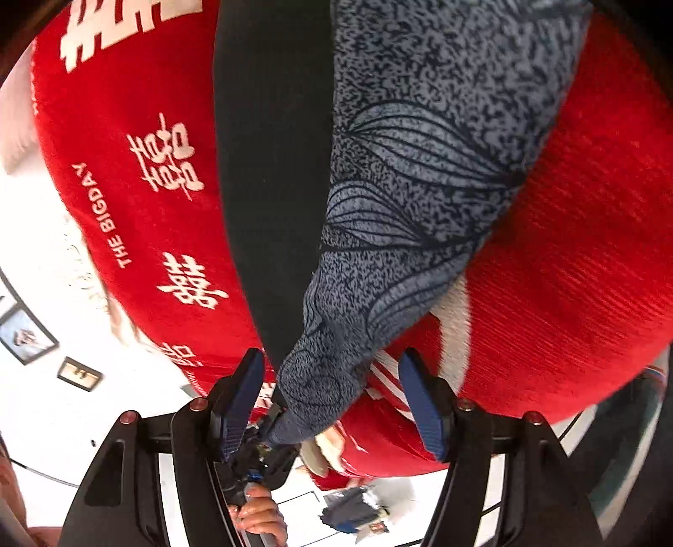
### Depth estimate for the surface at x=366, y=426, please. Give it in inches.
9.8 in

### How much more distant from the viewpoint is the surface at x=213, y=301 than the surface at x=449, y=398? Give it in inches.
22.8 in

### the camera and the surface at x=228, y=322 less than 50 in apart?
Yes

